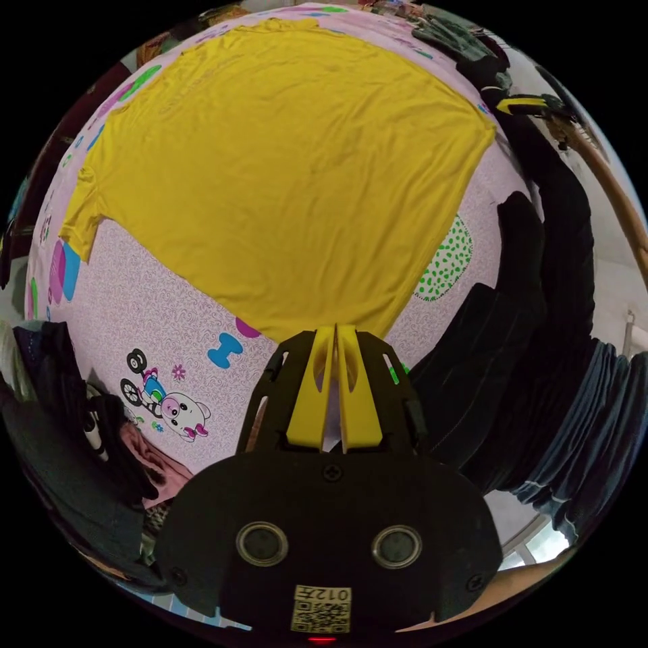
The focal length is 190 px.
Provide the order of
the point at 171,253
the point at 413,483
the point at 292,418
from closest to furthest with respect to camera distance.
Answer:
1. the point at 413,483
2. the point at 292,418
3. the point at 171,253

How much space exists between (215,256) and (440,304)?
261 mm

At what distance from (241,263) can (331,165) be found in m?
0.14

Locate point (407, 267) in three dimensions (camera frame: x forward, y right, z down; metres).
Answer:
(0.192, 0.090, -0.067)

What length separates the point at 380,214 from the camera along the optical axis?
172 mm

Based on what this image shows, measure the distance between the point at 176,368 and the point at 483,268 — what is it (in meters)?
0.43

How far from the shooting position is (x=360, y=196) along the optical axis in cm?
16.5

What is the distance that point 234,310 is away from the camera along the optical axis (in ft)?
0.60

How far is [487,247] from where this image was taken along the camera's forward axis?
19.8cm

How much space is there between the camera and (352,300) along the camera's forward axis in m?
0.19

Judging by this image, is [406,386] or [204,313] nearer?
[406,386]

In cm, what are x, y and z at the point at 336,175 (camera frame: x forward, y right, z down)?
(15.7, 1.1, -15.5)

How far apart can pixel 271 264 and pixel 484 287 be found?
26.9 cm

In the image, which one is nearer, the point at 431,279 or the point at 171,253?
the point at 171,253

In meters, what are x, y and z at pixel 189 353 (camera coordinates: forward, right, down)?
(0.190, -0.161, 0.028)

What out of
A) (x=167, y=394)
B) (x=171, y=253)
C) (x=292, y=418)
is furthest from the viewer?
(x=167, y=394)

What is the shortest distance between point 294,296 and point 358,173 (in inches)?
5.81

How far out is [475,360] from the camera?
0.551 feet

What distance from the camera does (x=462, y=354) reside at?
0.18m

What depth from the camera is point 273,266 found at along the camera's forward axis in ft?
0.58

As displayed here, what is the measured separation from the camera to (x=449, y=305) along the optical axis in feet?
0.70

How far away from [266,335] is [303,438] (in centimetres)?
14.7
